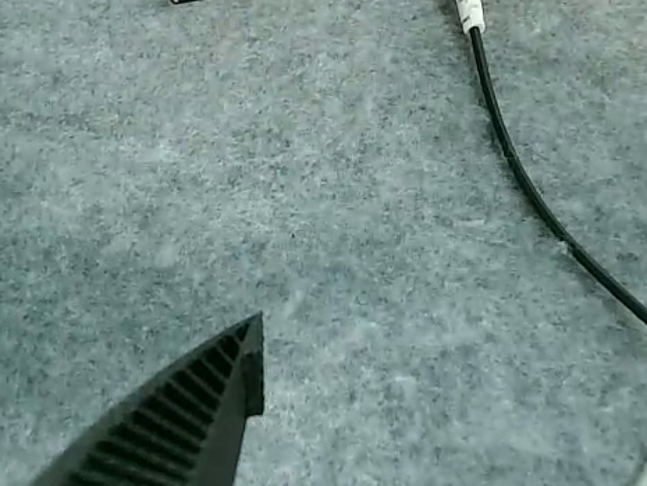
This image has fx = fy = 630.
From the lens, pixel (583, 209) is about 20.5 centimeters away.
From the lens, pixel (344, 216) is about 19.9 centimeters away.
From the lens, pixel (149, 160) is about 20.1 centimeters away.
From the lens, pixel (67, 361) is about 17.8 centimeters away.
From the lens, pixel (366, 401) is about 18.0 centimeters away.
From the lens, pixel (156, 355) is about 18.0 centimeters away.
